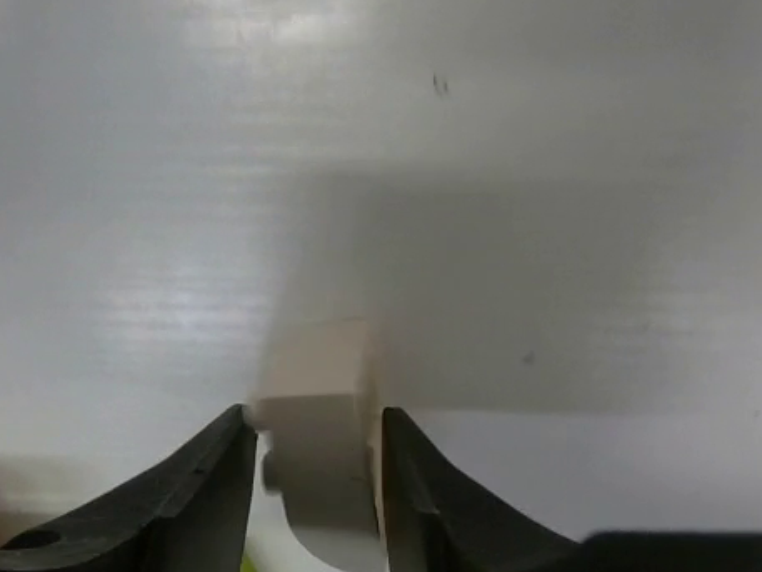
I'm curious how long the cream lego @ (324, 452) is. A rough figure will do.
I'd guess 5 cm.
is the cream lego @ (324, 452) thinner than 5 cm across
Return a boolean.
True
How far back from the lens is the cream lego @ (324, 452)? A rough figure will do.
Somewhere near 13 cm.
